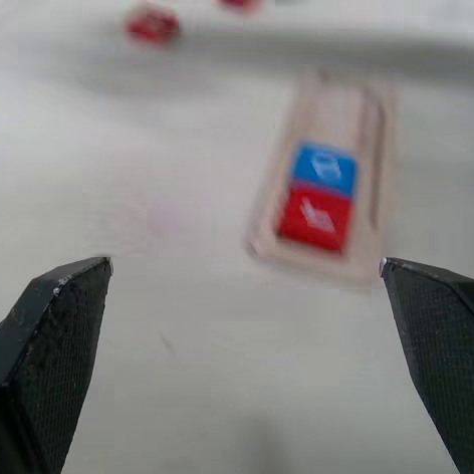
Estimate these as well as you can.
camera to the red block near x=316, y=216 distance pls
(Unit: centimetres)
18.7 centimetres
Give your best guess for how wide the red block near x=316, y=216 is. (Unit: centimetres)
3.1 centimetres
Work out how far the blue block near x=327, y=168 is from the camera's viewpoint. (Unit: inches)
8.2 inches
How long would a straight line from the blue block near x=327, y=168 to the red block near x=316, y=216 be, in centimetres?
3.7 centimetres
